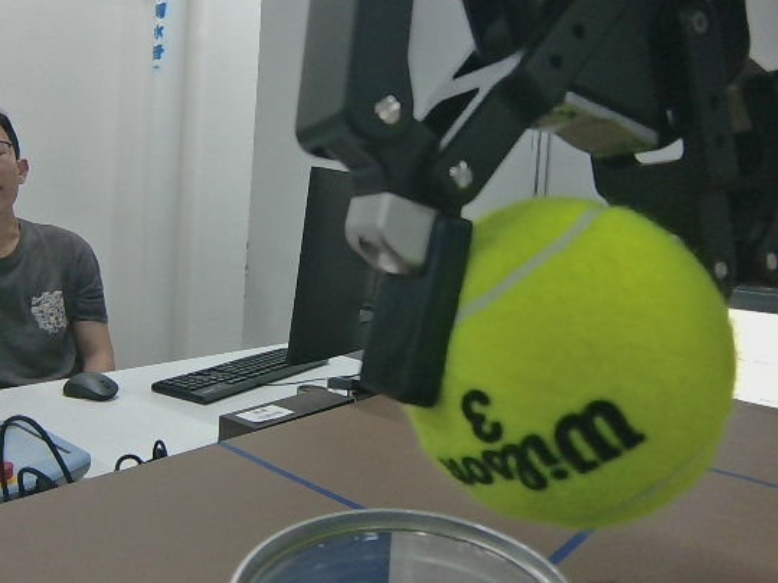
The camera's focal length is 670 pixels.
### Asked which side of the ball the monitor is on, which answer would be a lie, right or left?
right

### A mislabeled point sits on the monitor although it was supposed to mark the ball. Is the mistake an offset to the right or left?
left

